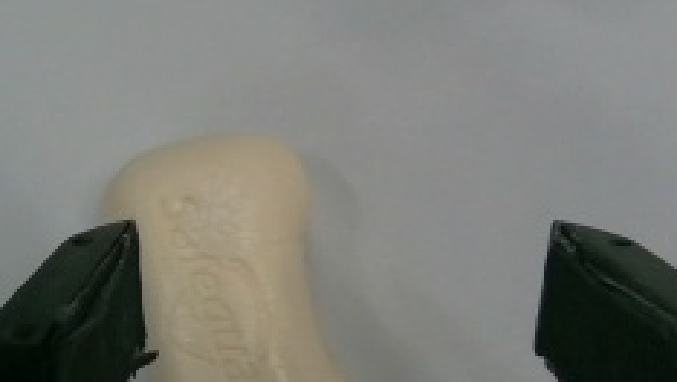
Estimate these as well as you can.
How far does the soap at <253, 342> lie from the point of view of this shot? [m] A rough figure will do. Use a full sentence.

Measured from the camera, the soap at <253, 342> is 0.13 m away.

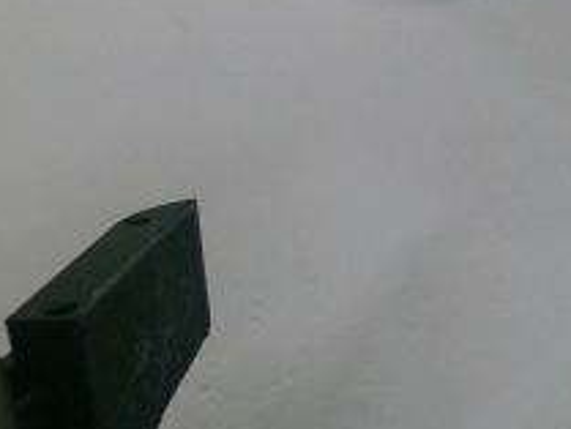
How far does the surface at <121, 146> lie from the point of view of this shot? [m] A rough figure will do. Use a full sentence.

Measured from the camera, the surface at <121, 146> is 0.20 m away.

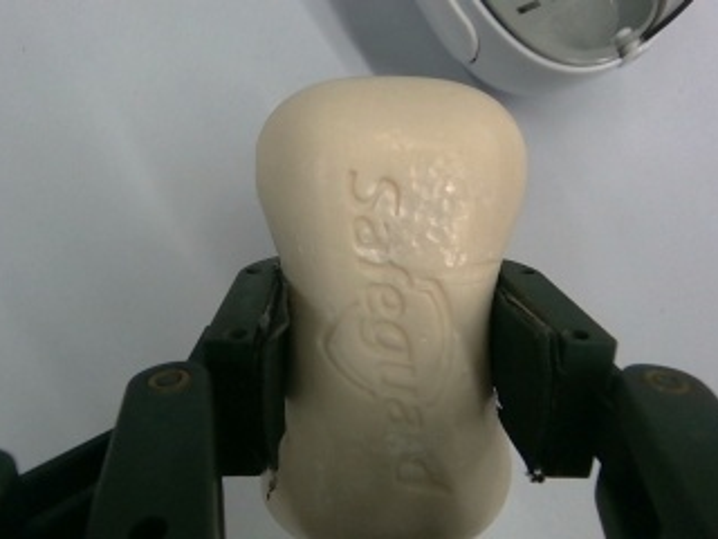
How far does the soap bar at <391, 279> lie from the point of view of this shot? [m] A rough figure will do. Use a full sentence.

Measured from the camera, the soap bar at <391, 279> is 0.07 m away.

